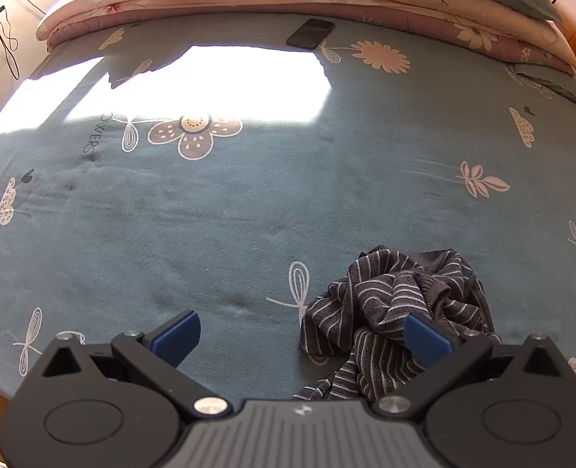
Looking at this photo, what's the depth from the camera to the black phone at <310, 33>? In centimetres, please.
68.2cm.
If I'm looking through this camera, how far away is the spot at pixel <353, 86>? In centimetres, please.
58.7cm.
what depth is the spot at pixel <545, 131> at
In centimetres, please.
58.3cm.
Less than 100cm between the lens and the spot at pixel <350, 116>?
Yes.
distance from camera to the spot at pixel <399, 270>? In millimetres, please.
357mm.
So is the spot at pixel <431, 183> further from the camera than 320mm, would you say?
Yes.
